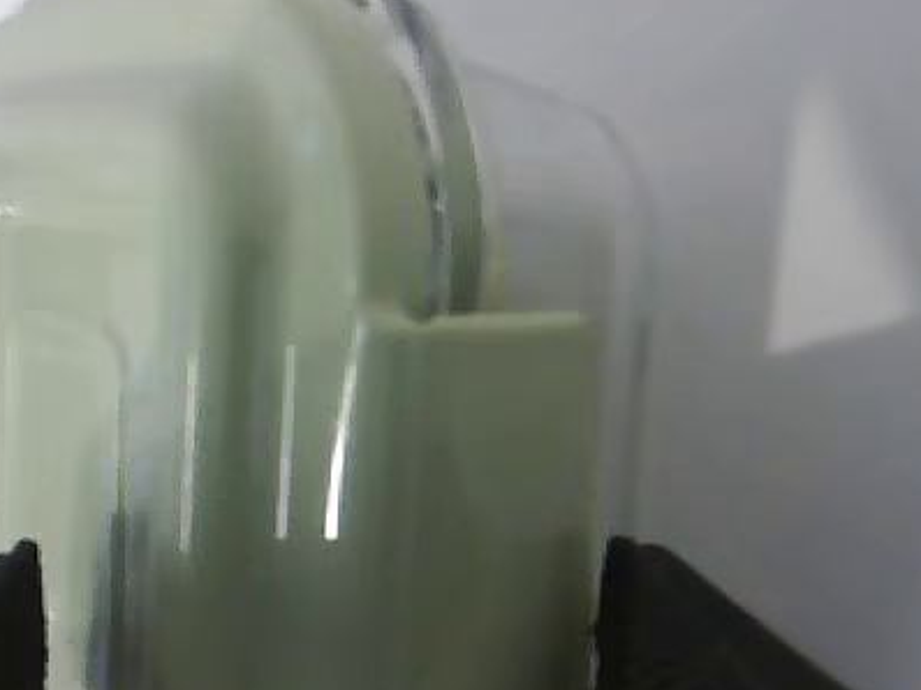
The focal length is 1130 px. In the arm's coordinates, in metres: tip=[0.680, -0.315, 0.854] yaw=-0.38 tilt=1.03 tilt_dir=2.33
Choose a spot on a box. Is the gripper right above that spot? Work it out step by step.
Box: pixel (285, 494)
Spot straight below the gripper: (313, 617)
Error right in the image: about 0.020 m (measured parallel to the ground, though from here the point appears left of the landing spot)
Error up in the image: about 0.018 m
Image right, in the arm's axes = (cos(yaw), sin(yaw)) = (cos(-0.38), sin(-0.38)) = (0.929, -0.371)
Image up, in the arm's axes = (-sin(yaw), cos(yaw)) = (0.371, 0.929)
Move = error right * image right + error up * image up = 0.020 * (0.929, -0.371) + 0.018 * (0.371, 0.929) = (0.025, 0.009) m
New position = tip + move = (0.680, -0.315) + (0.025, 0.009) = (0.705, -0.306) m
Length of the move = sqrt(0.025^2 + 0.009^2) = 0.027 m
Lined up (within 0.02 m)? 0.027 >= 0.02, so no
